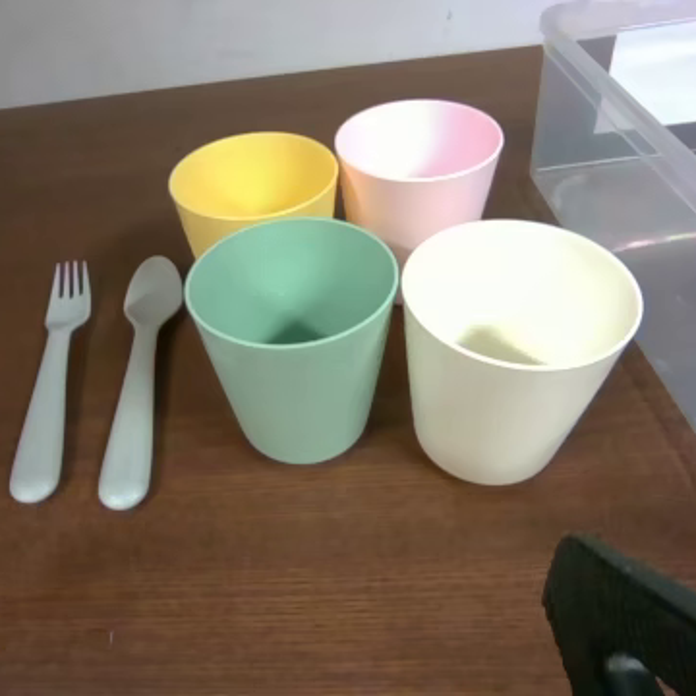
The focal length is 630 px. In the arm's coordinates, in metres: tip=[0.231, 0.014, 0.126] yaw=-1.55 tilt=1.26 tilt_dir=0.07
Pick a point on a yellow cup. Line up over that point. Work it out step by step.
Yellow cup: at (256, 176)
Where the gripper would land: below the picture
Gap right in the picture ≈ -0.009 m
Gap up in the picture ≈ 0.245 m
Picture right, in the arm's axes = (cos(yaw), sin(yaw)) = (cos(-1.55), sin(-1.55)) = (0.021, -1.000)
Picture up, in the arm's axes = (-sin(yaw), cos(yaw)) = (1.000, 0.021)
Move = gap right × picture right + gap up × picture up = -0.009 × (0.021, -1.000) + 0.245 × (1.000, 0.021) = (0.245, 0.014) m
New position = tip + move = (0.231, 0.014) + (0.245, 0.014) = (0.476, 0.028) m
Distance to move = √(0.245² + 0.014²) = 0.245 m
Lined up before the move (within 0.02 m)? 0.245 ≥ 0.02, so no
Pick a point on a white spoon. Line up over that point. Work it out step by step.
White spoon: at (157, 292)
Where the gripper would land: below the picture
Gap right in the picture ≈ -0.072 m
Gap up in the picture ≈ 0.234 m
Picture right, in the arm's axes = (cos(yaw), sin(yaw)) = (cos(-1.55), sin(-1.55)) = (0.021, -1.000)
Picture up, in the arm's axes = (-sin(yaw), cos(yaw)) = (1.000, 0.021)
Move = gap right × picture right + gap up × picture up = -0.072 × (0.021, -1.000) + 0.234 × (1.000, 0.021) = (0.232, 0.077) m
New position = tip + move = (0.231, 0.014) + (0.232, 0.077) = (0.463, 0.091) m
Distance to move = √(0.232² + 0.077²) = 0.244 m
Lined up before the move (within 0.02 m)? 0.244 ≥ 0.02, so no
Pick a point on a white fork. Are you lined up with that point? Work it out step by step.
White fork: at (35, 463)
Where the gripper would land: below the picture
Gap right in the picture ≈ -0.115 m
Gap up in the picture ≈ 0.122 m
Picture right, in the arm's axes = (cos(yaw), sin(yaw)) = (cos(-1.55), sin(-1.55)) = (0.021, -1.000)
Picture up, in the arm's axes = (-sin(yaw), cos(yaw)) = (1.000, 0.021)
Move = gap right × picture right + gap up × picture up = -0.115 × (0.021, -1.000) + 0.122 × (1.000, 0.021) = (0.120, 0.118) m
New position = tip + move = (0.231, 0.014) + (0.120, 0.118) = (0.351, 0.132) m
Distance to move = √(0.120² + 0.118²) = 0.168 m
Lined up (within 0.02 m)? 0.168 ≥ 0.02, so no
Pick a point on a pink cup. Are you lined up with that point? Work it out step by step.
Pink cup: at (418, 145)
Where the gripper would land: below the picture
Gap right in the picture ≈ 0.074 m
Gap up in the picture ≈ 0.259 m
Picture right, in the arm's axes = (cos(yaw), sin(yaw)) = (cos(-1.55), sin(-1.55)) = (0.021, -1.000)
Picture up, in the arm's axes = (-sin(yaw), cos(yaw)) = (1.000, 0.021)
Move = gap right × picture right + gap up × picture up = 0.074 × (0.021, -1.000) + 0.259 × (1.000, 0.021) = (0.261, -0.069) m
New position = tip + move = (0.231, 0.014) + (0.261, -0.069) = (0.492, -0.055) m
Distance to move = √(0.261² + (-0.069)²) = 0.270 m
Lined up (within 0.02 m)? 0.270 ≥ 0.02, so no
